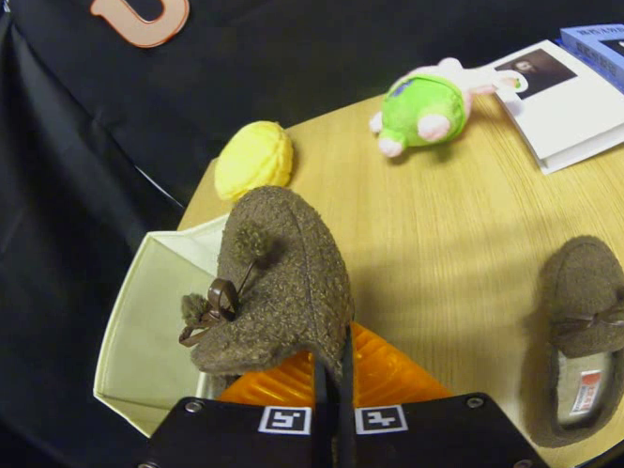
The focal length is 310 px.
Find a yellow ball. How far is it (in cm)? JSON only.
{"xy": [254, 160], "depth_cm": 50.1}
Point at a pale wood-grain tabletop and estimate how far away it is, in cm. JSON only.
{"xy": [478, 223], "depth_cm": 32.5}
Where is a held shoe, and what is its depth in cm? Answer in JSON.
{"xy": [280, 283], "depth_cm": 12.2}
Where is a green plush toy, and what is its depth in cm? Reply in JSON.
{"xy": [426, 110], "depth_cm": 35.4}
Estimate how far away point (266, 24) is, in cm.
56.6
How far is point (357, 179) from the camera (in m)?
0.482
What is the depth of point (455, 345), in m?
0.245
